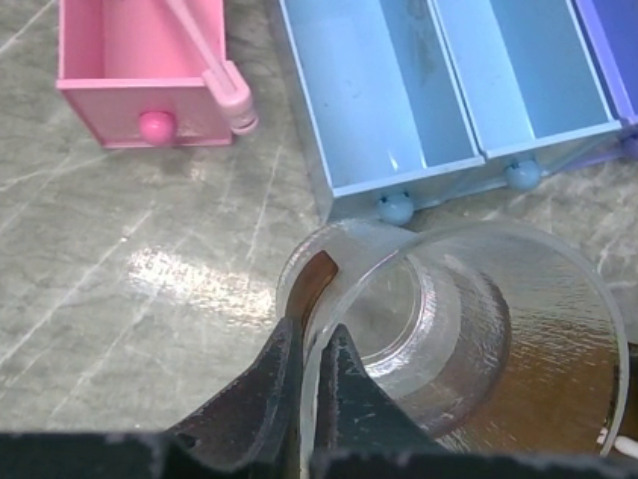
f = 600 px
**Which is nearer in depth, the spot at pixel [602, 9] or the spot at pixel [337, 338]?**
spot at pixel [337, 338]

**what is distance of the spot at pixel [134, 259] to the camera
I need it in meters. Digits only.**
0.328

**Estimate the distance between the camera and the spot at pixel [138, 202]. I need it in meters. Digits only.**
0.336

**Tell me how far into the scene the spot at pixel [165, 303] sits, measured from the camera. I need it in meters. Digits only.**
0.325

